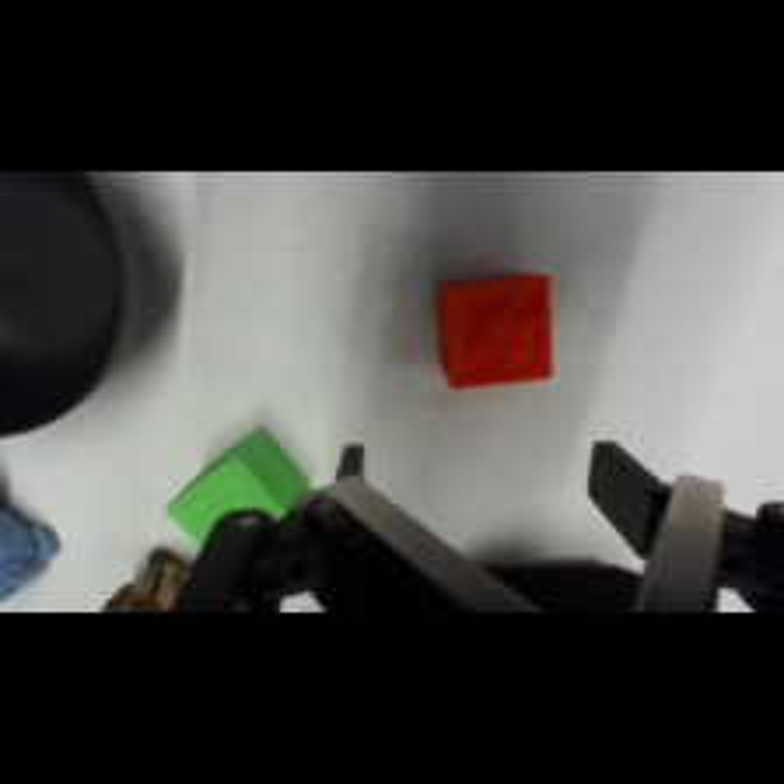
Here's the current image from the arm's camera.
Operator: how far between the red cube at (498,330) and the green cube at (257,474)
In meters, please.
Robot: 0.158 m
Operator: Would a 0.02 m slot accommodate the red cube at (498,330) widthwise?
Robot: Nope
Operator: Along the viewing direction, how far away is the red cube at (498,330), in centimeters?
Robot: 22.2 cm
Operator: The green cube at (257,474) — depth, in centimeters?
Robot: 24.6 cm
